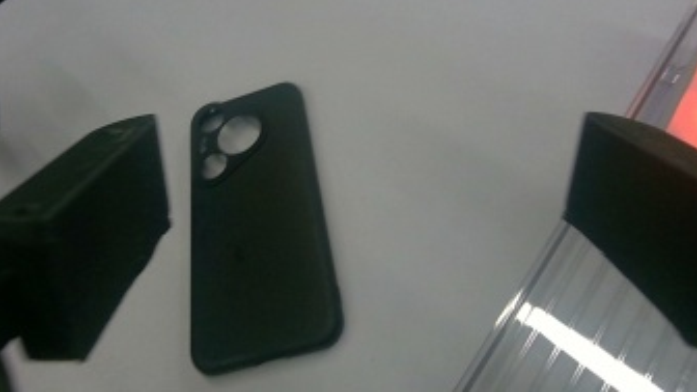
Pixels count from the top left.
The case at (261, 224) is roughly 0.076 m across.
